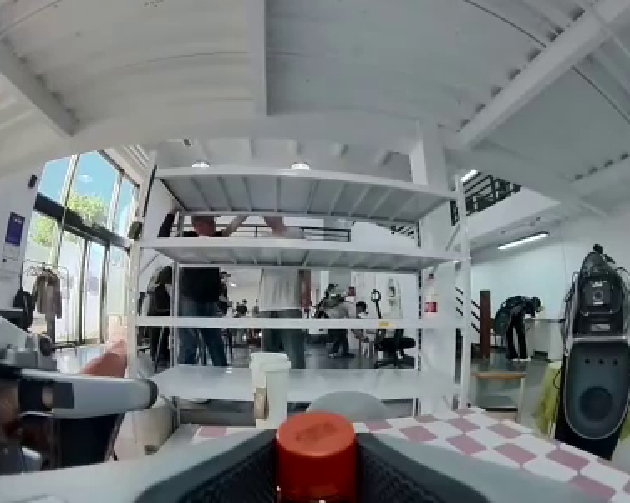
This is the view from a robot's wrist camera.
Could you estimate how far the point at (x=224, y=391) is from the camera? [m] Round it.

about 1.13 m

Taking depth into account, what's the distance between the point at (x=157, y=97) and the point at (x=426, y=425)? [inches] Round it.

about 114 in

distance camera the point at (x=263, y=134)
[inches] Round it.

about 88 in

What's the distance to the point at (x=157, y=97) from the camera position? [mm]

about 1984 mm

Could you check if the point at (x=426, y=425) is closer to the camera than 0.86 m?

yes

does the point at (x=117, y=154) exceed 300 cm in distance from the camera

yes

